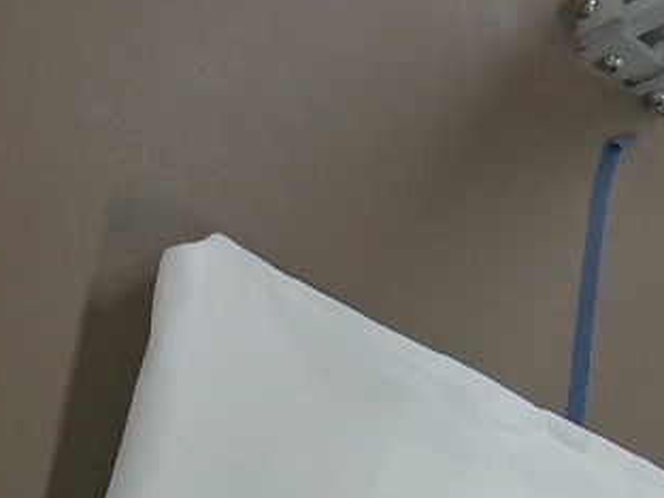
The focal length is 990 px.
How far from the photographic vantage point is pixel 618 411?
41.4cm

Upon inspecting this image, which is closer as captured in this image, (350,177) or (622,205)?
(350,177)

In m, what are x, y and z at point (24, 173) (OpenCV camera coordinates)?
(-0.086, -0.021, 0.271)

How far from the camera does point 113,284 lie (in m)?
0.28

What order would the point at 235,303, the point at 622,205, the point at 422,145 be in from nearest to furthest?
the point at 235,303
the point at 422,145
the point at 622,205

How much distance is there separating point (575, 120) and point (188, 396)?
0.23 meters

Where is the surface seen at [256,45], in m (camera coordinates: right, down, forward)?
(-0.026, -0.068, 0.336)

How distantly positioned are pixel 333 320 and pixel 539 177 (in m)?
0.13

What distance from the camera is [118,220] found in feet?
0.94

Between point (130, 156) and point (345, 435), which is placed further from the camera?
point (345, 435)

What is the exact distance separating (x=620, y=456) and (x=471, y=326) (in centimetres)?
9.2

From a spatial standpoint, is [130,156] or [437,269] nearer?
[130,156]

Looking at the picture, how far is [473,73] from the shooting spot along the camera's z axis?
40.4 centimetres

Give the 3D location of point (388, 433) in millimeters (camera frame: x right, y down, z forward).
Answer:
(19, 62, 332)

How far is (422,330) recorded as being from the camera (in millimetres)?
355

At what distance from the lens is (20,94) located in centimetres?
27.6

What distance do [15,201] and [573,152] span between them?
0.826 feet

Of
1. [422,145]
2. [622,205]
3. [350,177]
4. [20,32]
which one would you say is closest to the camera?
[20,32]

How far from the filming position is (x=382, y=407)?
0.33m

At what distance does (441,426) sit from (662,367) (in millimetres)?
137

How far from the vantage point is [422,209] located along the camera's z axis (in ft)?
1.21

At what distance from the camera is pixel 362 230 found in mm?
347

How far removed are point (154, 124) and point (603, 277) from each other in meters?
0.21
